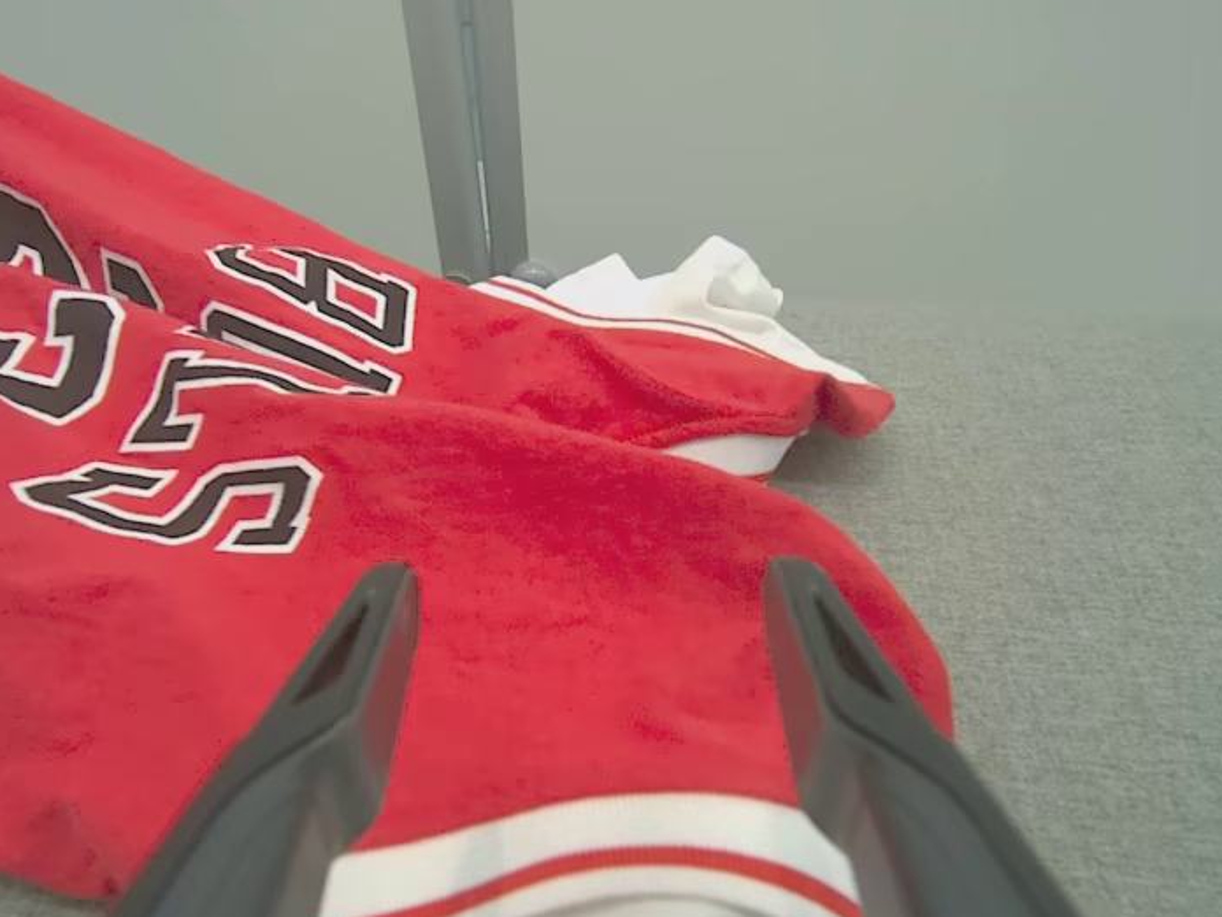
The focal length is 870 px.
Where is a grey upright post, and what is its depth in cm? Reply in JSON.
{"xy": [464, 81], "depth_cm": 47.8}
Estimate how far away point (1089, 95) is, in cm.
45.0
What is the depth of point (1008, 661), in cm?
19.9
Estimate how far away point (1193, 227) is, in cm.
48.4
